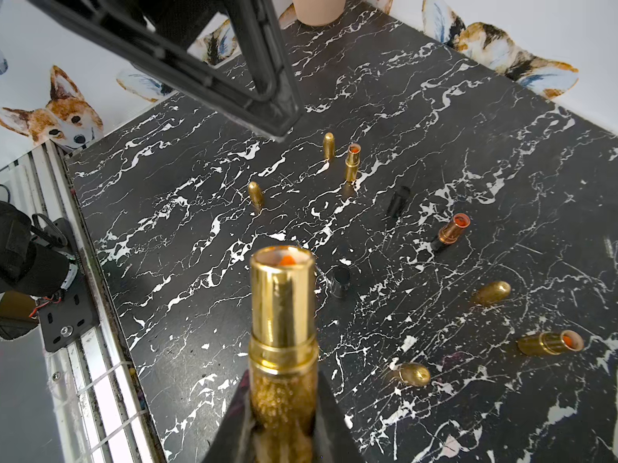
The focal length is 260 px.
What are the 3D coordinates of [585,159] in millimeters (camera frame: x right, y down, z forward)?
(377, -91, 393)

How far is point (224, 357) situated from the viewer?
310 millimetres

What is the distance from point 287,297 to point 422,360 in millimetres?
297

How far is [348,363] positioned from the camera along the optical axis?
0.30 m

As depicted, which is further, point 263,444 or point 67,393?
point 67,393

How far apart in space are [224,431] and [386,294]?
0.30 metres

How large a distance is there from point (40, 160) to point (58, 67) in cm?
17.2

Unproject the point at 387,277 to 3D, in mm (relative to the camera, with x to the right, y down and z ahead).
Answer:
(98, 55, 340)

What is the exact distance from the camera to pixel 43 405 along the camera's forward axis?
0.968 ft

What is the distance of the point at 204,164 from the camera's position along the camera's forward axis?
436 millimetres

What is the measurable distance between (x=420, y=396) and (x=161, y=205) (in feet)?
1.42

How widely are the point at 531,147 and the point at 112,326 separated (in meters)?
0.64

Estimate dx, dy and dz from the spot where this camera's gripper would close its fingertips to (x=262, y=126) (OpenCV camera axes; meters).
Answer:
(-0.012, -0.092, 0.012)

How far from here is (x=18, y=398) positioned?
0.30 m

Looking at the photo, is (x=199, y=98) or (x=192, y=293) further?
(x=192, y=293)

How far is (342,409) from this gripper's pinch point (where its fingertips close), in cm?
23.3

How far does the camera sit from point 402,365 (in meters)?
0.26

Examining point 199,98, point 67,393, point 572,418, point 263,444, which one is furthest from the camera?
point 67,393

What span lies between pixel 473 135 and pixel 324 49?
32.6cm

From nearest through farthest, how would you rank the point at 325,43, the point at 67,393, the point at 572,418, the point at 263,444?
the point at 263,444 → the point at 572,418 → the point at 67,393 → the point at 325,43

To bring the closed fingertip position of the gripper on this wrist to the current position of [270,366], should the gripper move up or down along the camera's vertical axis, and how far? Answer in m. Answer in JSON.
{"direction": "up", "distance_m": 0.019}

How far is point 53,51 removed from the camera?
0.43m

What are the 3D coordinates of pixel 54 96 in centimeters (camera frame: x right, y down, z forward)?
(-49.6, -24.6, 46.5)

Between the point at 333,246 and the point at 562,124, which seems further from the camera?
the point at 562,124

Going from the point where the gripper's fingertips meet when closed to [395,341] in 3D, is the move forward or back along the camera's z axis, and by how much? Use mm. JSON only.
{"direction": "forward", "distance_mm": 214}

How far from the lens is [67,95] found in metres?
0.48

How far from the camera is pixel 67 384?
0.991 ft
